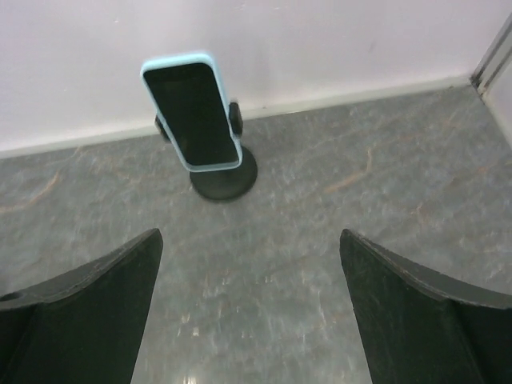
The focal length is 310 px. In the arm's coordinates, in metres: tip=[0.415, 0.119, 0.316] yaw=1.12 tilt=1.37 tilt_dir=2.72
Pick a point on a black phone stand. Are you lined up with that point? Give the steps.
Black phone stand: pixel (226, 186)
Where the gripper would land if lowered vertically: (286, 317)
Gap right in the image ≈ -0.081 m
Gap up in the image ≈ 0.194 m
Image right, in the arm's axes = (cos(yaw), sin(yaw)) = (cos(1.12), sin(1.12)) = (0.436, 0.900)
Image up, in the arm's axes = (-sin(yaw), cos(yaw)) = (-0.900, 0.436)
Move = gap right * image right + gap up * image up = -0.081 * (0.436, 0.900) + 0.194 * (-0.900, 0.436) = (-0.210, 0.012) m
Target = tip + move = (0.415, 0.119) + (-0.210, 0.012) = (0.205, 0.131) m
Distance to move = sqrt((-0.210)^2 + 0.012^2) = 0.210 m
Lined up (within 0.02 m)? 0.210 >= 0.02, so no
